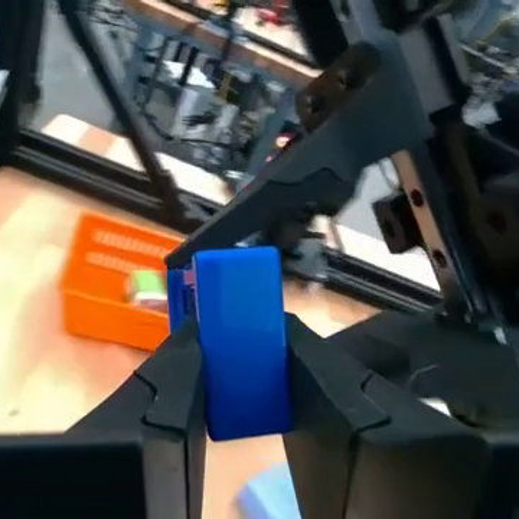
Could you estimate how far the blue block at pixel x=242, y=339 is from the camera? No need to be exact. It's 3 in away.
